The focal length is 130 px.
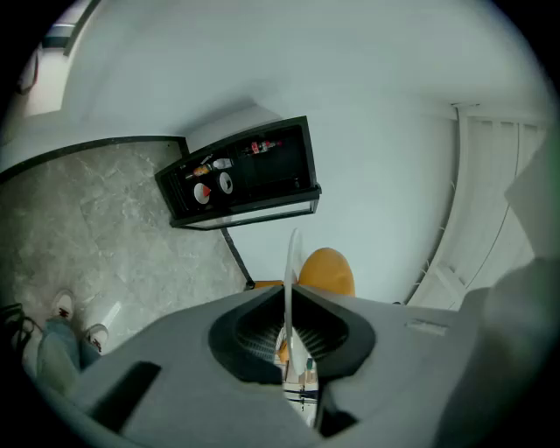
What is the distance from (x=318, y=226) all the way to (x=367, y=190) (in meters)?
0.548

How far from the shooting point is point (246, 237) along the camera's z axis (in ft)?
4.528

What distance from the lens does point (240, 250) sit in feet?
4.882

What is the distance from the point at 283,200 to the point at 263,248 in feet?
2.936

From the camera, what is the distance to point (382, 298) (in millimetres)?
1784

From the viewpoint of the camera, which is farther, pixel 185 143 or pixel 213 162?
pixel 185 143

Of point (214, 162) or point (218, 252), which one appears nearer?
point (214, 162)

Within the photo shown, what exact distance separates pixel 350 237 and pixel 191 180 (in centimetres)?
149.5

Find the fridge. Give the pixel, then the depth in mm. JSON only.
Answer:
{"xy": [246, 176], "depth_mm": 927}

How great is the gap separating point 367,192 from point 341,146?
460 mm

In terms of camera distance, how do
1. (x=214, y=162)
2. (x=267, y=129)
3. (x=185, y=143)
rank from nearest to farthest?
(x=267, y=129) → (x=214, y=162) → (x=185, y=143)

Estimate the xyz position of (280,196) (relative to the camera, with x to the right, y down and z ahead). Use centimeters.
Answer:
(-1.2, -13.2, 65.6)

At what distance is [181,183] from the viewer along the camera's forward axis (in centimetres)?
79.7

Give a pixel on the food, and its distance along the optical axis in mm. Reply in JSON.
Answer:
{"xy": [202, 193], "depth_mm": 847}

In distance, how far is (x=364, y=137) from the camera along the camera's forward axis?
2.734ft

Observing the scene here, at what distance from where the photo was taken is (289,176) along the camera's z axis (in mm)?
908

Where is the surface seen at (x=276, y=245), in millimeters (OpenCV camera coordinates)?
(-62, 246, 1395)

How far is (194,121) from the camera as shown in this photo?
711mm

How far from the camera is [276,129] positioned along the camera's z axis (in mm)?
542
